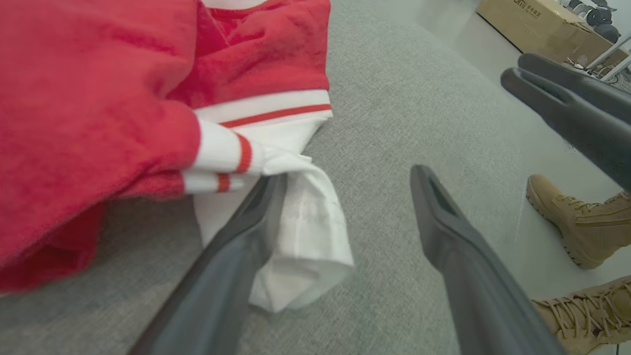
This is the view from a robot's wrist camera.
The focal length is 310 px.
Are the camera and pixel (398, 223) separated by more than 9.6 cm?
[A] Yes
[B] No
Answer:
[A]
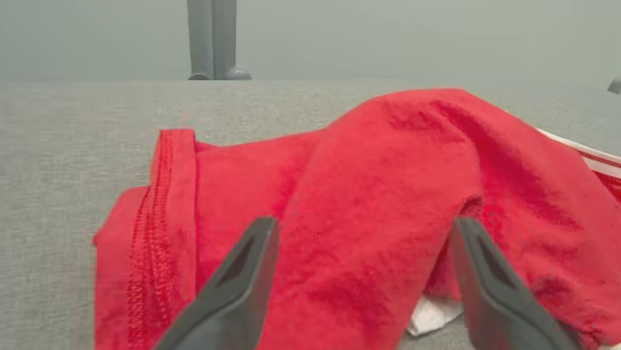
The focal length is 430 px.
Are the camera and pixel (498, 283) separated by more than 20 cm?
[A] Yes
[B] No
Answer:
[B]
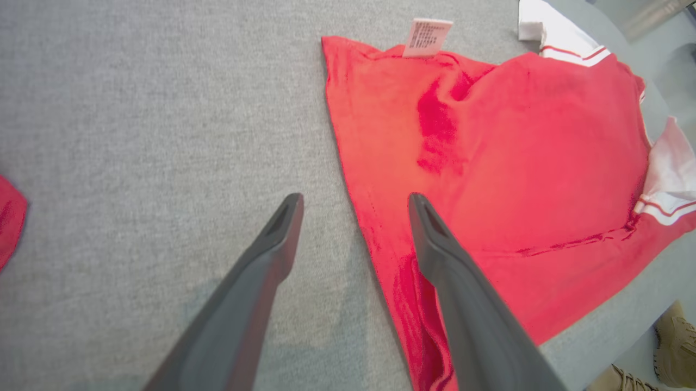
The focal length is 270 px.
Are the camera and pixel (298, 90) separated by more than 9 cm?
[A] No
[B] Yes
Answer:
[B]
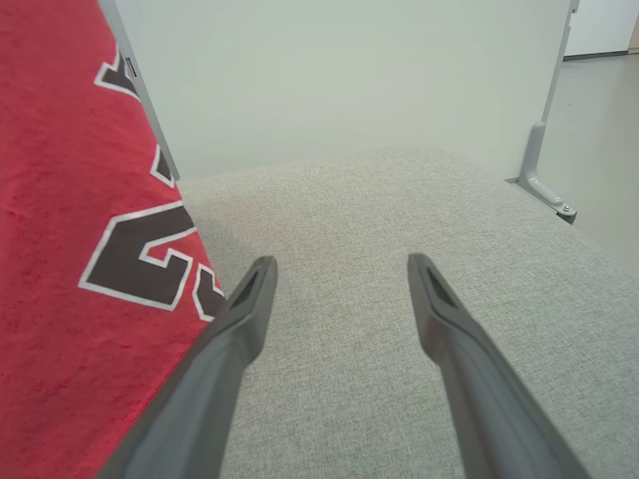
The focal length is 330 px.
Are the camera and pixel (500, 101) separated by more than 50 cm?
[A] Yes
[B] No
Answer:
[A]
